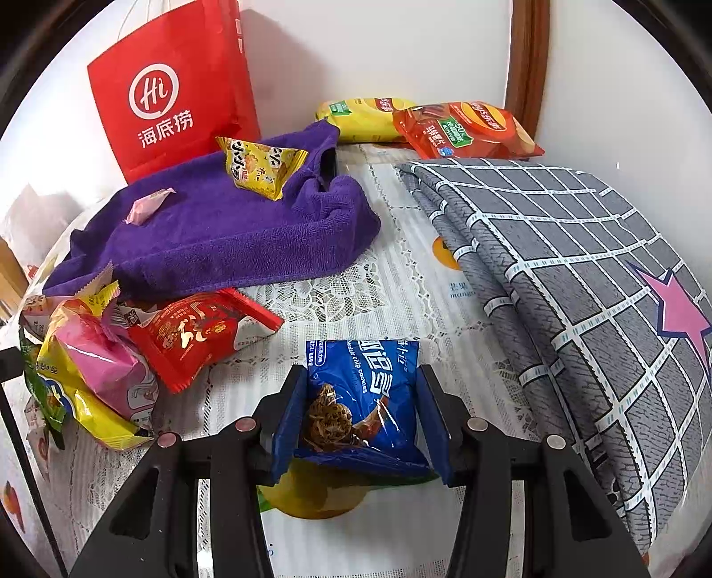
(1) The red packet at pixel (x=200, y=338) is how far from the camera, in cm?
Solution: 11.0
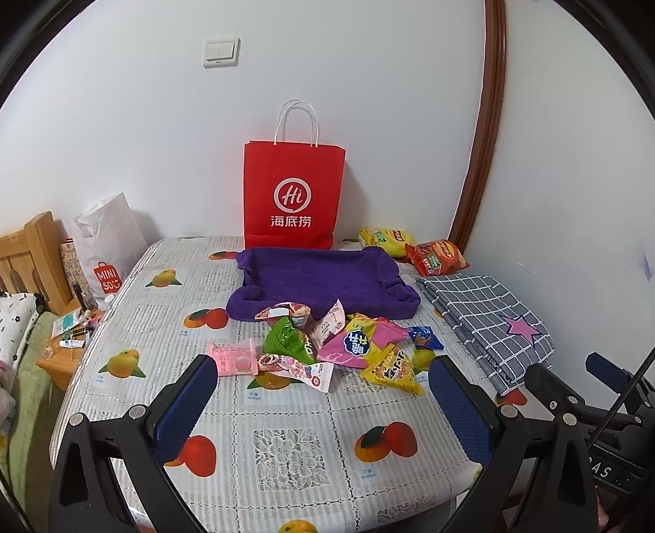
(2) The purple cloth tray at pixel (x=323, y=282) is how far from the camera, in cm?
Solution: 54.3
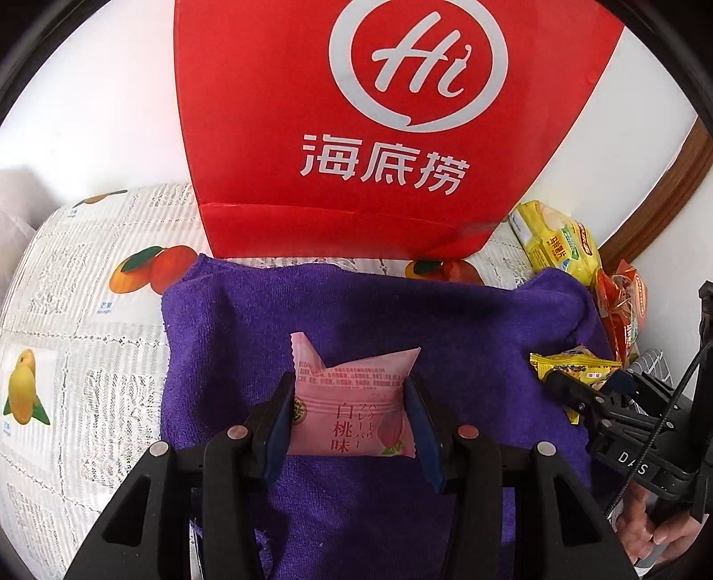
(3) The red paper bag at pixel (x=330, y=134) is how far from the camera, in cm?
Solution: 11.4
